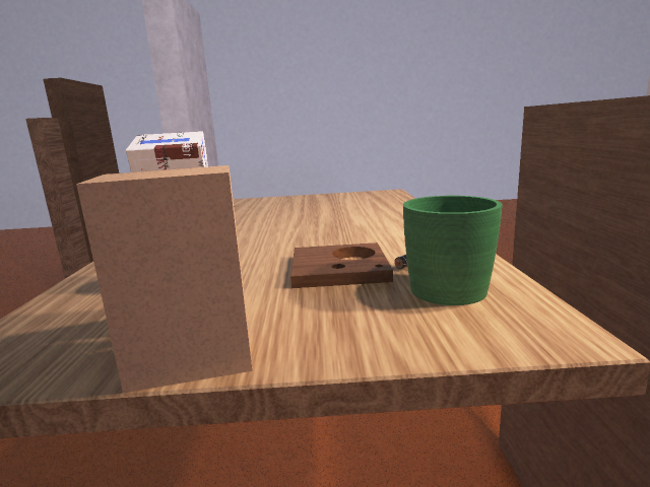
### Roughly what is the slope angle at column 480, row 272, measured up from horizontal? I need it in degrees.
83

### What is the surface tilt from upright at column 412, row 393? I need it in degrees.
0

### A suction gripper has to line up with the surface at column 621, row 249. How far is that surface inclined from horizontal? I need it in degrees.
90

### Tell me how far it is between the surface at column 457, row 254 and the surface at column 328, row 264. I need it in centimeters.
15.9

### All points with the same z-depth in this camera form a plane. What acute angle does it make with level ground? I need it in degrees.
74

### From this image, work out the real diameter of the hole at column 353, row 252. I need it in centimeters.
5.4

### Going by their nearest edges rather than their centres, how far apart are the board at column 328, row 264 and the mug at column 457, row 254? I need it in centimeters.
2.0

